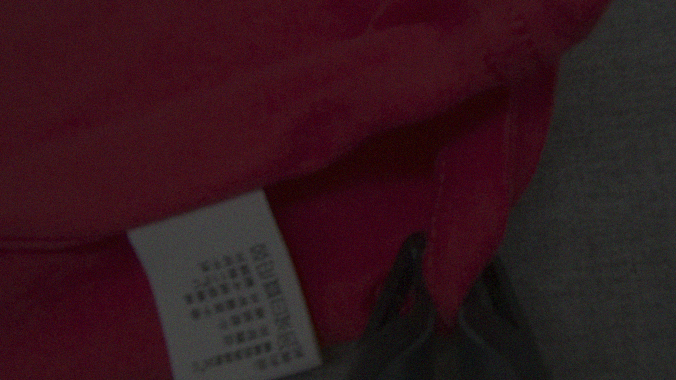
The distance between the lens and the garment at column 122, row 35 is 13.8cm.
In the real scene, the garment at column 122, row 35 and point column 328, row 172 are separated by 6.9cm, point to point.
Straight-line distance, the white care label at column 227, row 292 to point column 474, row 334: 4.1cm.
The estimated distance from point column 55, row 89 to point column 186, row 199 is 6.5cm.
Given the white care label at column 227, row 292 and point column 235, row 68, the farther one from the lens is point column 235, row 68.
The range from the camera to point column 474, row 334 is 7.1cm.
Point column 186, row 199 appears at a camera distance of 9.5cm.
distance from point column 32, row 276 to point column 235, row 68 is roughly 5.7cm
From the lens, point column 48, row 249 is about 11.8cm away.
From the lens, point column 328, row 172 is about 10.4cm away.
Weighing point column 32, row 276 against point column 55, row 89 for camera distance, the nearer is point column 32, row 276.
